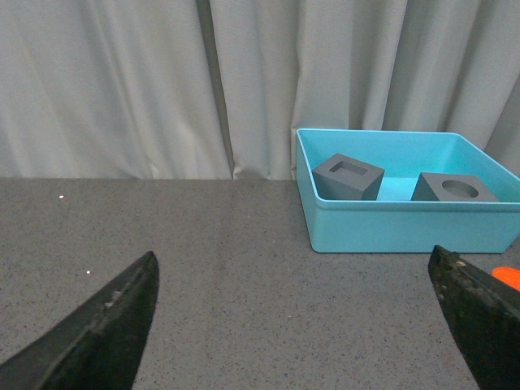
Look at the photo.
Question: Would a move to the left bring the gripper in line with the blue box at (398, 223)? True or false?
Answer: False.

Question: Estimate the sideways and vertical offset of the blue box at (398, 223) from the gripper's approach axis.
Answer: Right 18.1 centimetres and down 18.3 centimetres.

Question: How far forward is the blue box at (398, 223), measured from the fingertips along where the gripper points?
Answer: 28.8 centimetres.

